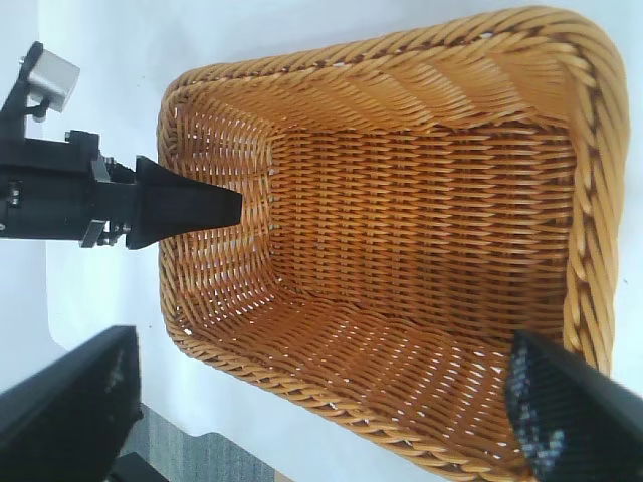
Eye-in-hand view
Q1. So which is further, the spot at pixel (347, 51) or the spot at pixel (422, 150)? Answer in a sentence.
A1. Of the spot at pixel (347, 51) and the spot at pixel (422, 150), the more remote from the camera is the spot at pixel (422, 150).

Q2. ok so the empty basket near (593, 201) and the spot at pixel (69, 291), which one is further away from the camera in this shot
Answer in a sentence.
A2. Of the empty basket near (593, 201) and the spot at pixel (69, 291), the one with the larger depth is the spot at pixel (69, 291).

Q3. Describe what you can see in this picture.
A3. A brown woven container with a thick braided rim sits on a pale surface, seen from above, and there is nothing inside it. Part of a dark robot gripper reaches in from the left, over its edge. Blurry dark shapes cover the lower corners of the view.

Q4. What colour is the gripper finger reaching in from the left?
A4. The gripper finger is black.

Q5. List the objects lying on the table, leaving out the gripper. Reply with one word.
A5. Basket

